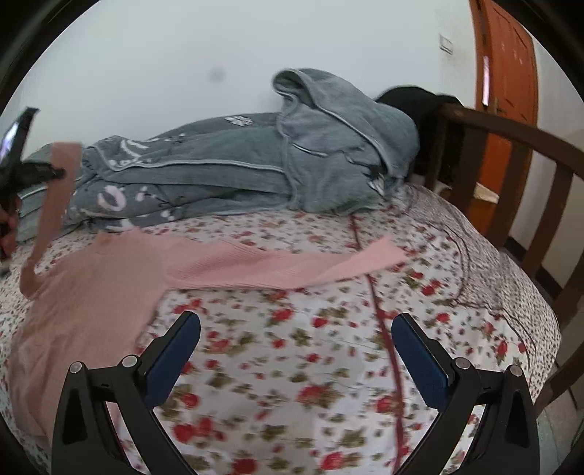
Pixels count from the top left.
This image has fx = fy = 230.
**Question:** what is distance of the grey blanket at <237, 164> to the camera
**Answer:** 0.447 m.

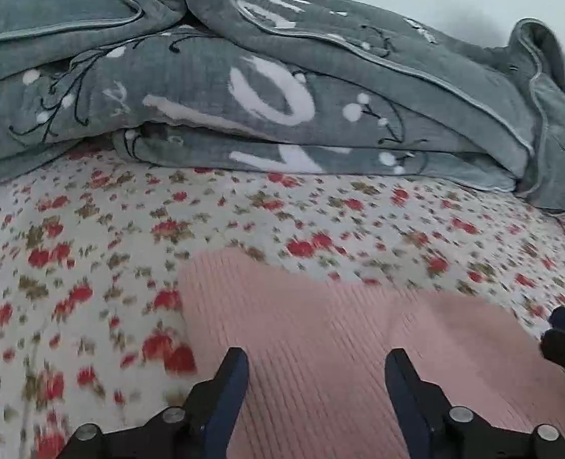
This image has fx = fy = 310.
**Question:** what is distance of the heaped grey blanket at <271, 91> to the camera
**Answer:** 0.294 m.

